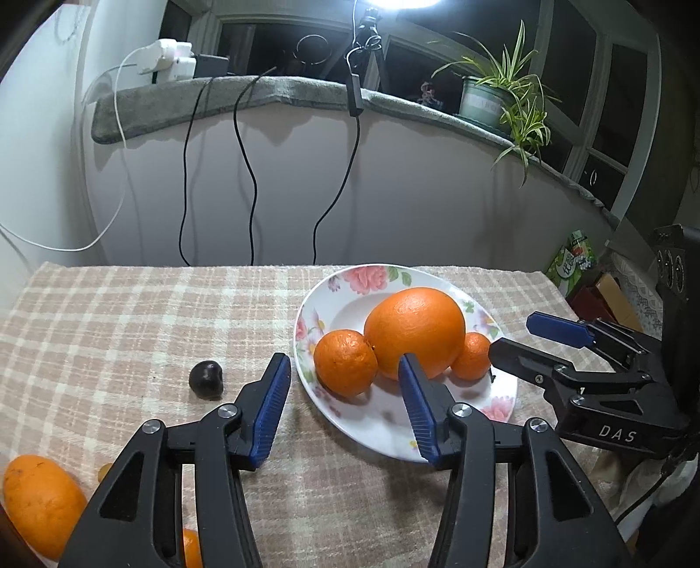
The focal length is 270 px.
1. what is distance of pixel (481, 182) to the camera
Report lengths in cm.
45.2
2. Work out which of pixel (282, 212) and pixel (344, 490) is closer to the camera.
pixel (344, 490)
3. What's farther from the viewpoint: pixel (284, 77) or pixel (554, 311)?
pixel (554, 311)
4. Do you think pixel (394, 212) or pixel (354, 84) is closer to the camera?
pixel (354, 84)
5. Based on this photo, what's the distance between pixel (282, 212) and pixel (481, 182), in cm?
38.4
